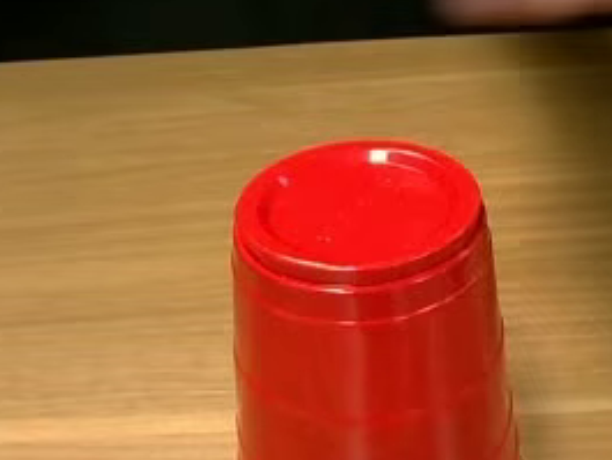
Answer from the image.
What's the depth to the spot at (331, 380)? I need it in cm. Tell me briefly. The spot at (331, 380) is at a depth of 21 centimeters.
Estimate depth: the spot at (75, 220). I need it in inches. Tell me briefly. The depth of the spot at (75, 220) is 18 inches.
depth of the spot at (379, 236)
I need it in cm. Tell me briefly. The distance between the lens and the spot at (379, 236) is 21 centimeters.
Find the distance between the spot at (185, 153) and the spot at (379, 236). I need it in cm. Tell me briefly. The spot at (185, 153) and the spot at (379, 236) are 30 centimeters apart.
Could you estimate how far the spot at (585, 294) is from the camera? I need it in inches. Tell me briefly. The distance from the camera to the spot at (585, 294) is 14 inches.
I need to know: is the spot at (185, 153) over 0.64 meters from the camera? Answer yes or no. No
